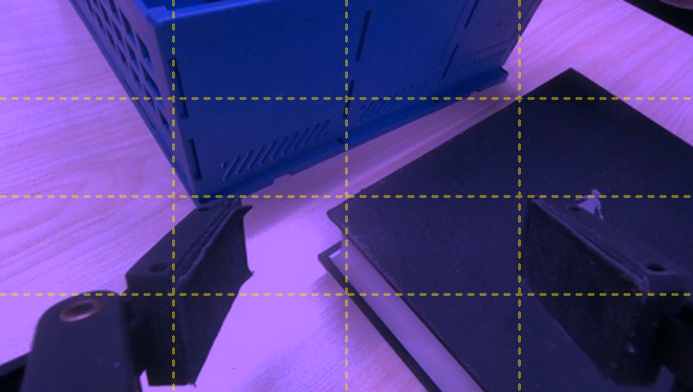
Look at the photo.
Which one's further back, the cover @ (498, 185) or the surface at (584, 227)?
The cover @ (498, 185)
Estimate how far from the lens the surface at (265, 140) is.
17.3 centimeters
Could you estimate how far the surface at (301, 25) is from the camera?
13.8 centimeters
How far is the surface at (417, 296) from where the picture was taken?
13.2 centimeters
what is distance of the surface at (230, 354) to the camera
14.4 centimeters
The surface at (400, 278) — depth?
13.4 centimeters
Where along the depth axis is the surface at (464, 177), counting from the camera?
17.0 centimeters
